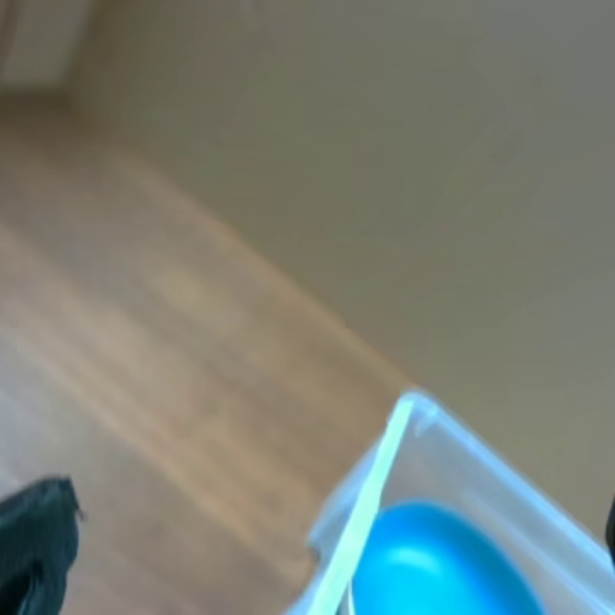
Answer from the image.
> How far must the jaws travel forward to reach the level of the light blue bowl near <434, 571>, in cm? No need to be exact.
I'd say 25 centimetres.
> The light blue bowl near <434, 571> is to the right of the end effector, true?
Yes
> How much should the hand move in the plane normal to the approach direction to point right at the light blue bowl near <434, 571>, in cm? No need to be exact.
It's 7 centimetres right and 34 centimetres down.
